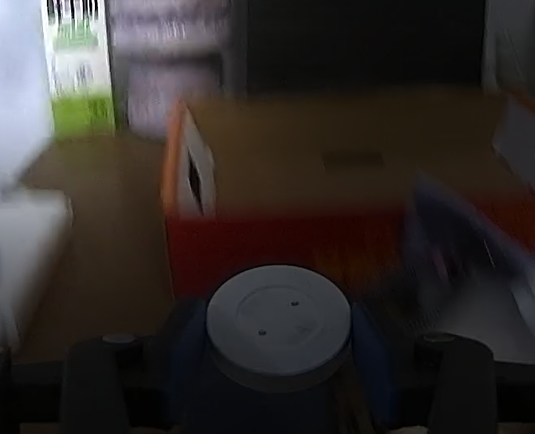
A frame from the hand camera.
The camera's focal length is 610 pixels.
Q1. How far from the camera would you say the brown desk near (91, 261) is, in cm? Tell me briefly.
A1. 43.4 cm from the camera.

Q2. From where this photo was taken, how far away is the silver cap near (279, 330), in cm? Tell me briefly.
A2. Looks like 13.1 cm.

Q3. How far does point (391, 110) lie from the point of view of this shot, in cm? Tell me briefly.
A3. About 56.3 cm.

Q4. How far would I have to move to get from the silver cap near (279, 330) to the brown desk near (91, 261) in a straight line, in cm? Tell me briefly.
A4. 33.0 cm or so.

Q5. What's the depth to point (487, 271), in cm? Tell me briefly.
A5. 31.5 cm from the camera.

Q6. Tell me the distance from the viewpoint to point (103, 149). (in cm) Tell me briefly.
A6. Close to 63.6 cm.

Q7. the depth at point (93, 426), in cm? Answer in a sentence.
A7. The camera is 7.4 cm from point (93, 426).

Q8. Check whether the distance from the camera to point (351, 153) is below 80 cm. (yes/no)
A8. yes

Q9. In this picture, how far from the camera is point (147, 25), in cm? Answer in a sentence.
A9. That's 58.9 cm.

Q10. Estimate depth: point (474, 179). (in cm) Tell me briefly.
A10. Approximately 54.4 cm.

